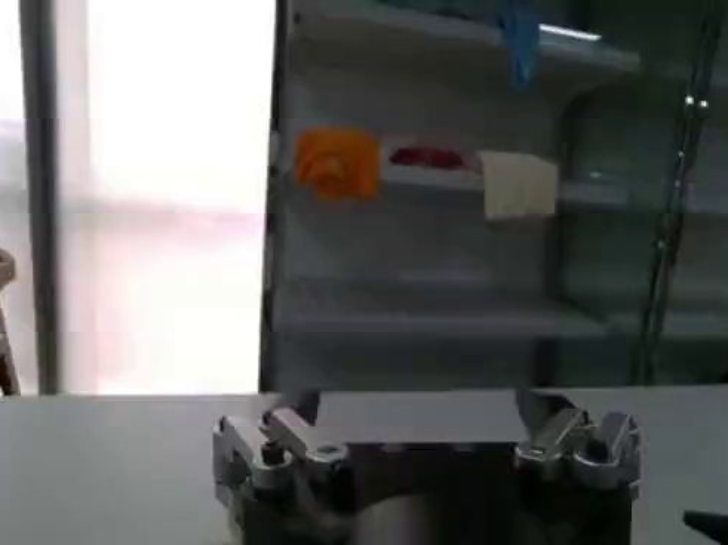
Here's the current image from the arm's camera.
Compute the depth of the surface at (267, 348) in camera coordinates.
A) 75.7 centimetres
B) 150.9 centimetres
B
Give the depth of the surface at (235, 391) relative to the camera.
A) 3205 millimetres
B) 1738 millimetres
B
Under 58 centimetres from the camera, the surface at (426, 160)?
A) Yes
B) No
B
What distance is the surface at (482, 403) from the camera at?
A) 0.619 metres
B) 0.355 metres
A
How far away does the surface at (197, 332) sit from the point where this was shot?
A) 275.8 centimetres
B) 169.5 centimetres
B
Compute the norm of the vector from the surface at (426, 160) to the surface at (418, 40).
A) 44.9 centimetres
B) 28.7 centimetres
B
